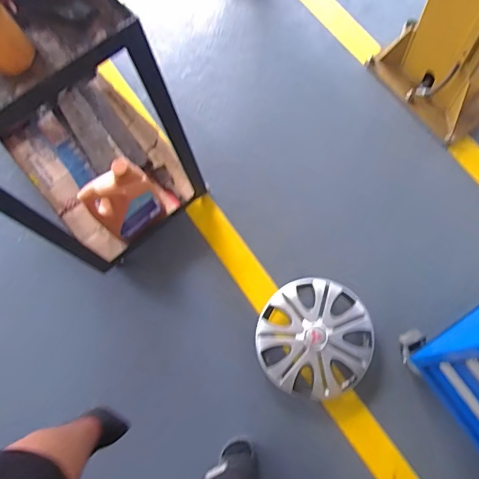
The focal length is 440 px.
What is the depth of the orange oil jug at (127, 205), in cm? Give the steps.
Edges: (101, 174), (146, 225)
Physical size ~ 21.8 cm
Apparent size = sqrt((146 - 101)**2 + (225 - 174)**2) = 68 px
Distance from the camera = focal length * physical size / apparent size = 440 * 21.8 / 68 = 141.1 cm
